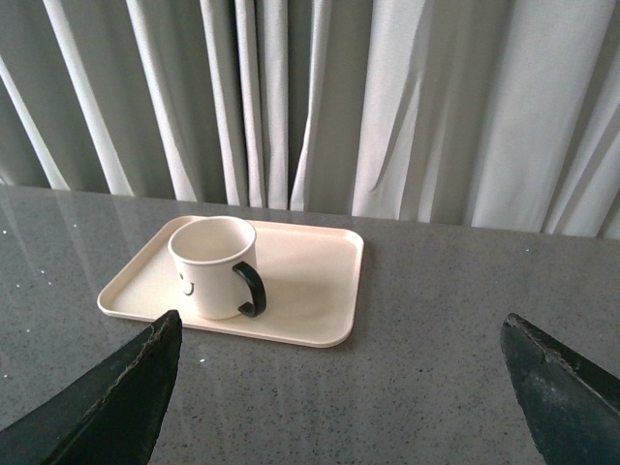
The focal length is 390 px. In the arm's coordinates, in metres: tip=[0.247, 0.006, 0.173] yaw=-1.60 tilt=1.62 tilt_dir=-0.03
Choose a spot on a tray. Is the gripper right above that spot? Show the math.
Tray: at (308, 263)
Where the gripper would land: below the picture
Error right in the picture ≈ -0.018 m
Error up in the picture ≈ 0.375 m
Picture right, in the arm's axes = (cos(yaw), sin(yaw)) = (cos(-1.60), sin(-1.60)) = (-0.029, -1.000)
Picture up, in the arm's axes = (-sin(yaw), cos(yaw)) = (1.000, -0.029)
Move = error right · picture right + error up · picture up = -0.018 · (-0.029, -1.000) + 0.375 · (1.000, -0.029) = (0.376, 0.007) m
Goal = tip + move = (0.247, 0.006) + (0.376, 0.007) = (0.623, 0.013) m
Distance to move = √(0.376² + 0.007²) = 0.376 m
Lined up (within 0.02 m)? 0.376 ≥ 0.02, so no
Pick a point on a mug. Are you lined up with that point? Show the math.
Mug: at (211, 249)
Where the gripper would land: below the picture
Error right in the picture ≈ -0.134 m
Error up in the picture ≈ 0.331 m
Picture right, in the arm's axes = (cos(yaw), sin(yaw)) = (cos(-1.60), sin(-1.60)) = (-0.029, -1.000)
Picture up, in the arm's axes = (-sin(yaw), cos(yaw)) = (1.000, -0.029)
Move = error right · picture right + error up · picture up = -0.134 · (-0.029, -1.000) + 0.331 · (1.000, -0.029) = (0.335, 0.124) m
Goal = tip + move = (0.247, 0.006) + (0.335, 0.124) = (0.582, 0.130) m
Distance to move = √(0.335² + 0.124²) = 0.357 m
Lined up (within 0.02 m)? 0.357 ≥ 0.02, so no
